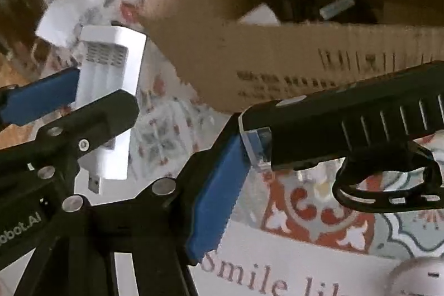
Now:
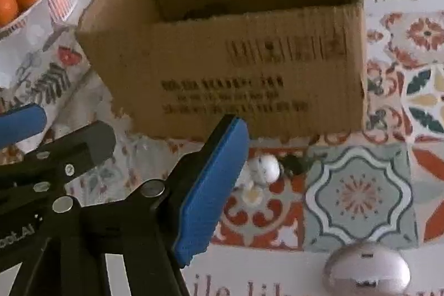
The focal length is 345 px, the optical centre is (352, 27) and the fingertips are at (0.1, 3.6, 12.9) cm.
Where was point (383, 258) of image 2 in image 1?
out of view
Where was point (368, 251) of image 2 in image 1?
[435, 270]
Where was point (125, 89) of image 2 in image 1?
[193, 71]
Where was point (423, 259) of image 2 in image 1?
out of view
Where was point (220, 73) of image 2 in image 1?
[307, 74]
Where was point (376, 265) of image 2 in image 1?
[439, 285]
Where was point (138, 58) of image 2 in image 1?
[211, 48]
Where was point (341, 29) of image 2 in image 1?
out of view
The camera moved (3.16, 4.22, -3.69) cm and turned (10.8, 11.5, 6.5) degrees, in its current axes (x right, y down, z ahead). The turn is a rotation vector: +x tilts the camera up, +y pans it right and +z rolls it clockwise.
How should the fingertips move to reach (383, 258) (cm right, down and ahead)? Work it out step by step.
Same point in image 1: out of view, so can't triangulate
Depth by eye ≈ 20.0 cm
Right of the camera ≈ 2.2 cm
Down from the camera ≈ 16.1 cm
Offset = (right, down, depth) − fingertips = (2.2, 16.1, 20.0) − (0.1, 3.6, 12.9) = (2.1, 12.5, 7.1) cm
Between the fingers? no
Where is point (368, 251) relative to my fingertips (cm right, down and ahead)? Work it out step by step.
Same point in image 1: (435, 270)
Lens distortion: too large to triangulate
Depth by eye ≈ 20.6 cm
Right of the camera ≈ 1.2 cm
Down from the camera ≈ 15.8 cm
Offset = (right, down, depth) − fingertips = (1.2, 15.8, 20.6) − (0.1, 3.6, 12.9) = (1.1, 12.2, 7.7) cm
Between the fingers? no
